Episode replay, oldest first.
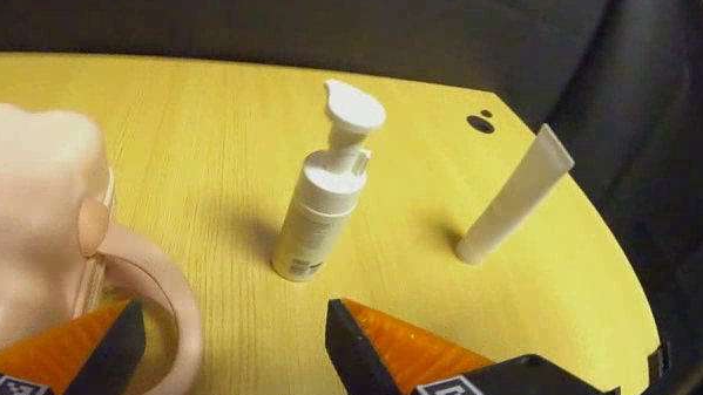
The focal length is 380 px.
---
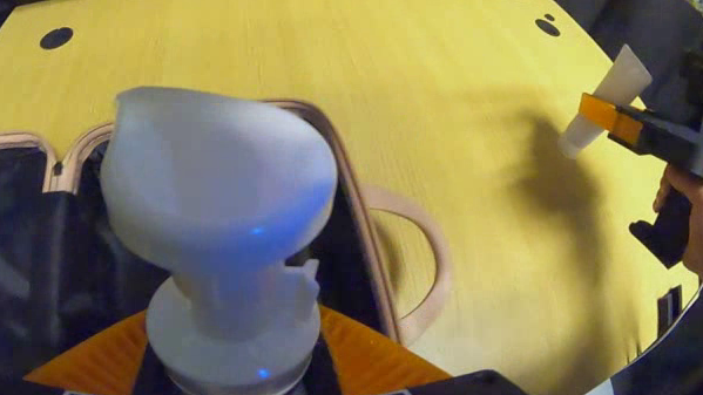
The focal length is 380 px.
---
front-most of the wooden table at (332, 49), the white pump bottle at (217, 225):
white pump bottle
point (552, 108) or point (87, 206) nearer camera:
point (87, 206)
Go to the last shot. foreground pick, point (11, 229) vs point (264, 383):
point (264, 383)
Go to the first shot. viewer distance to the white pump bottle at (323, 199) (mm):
240
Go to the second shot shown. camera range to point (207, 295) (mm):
75
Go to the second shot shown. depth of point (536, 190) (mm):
410
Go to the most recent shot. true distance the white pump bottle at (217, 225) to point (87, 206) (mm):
250
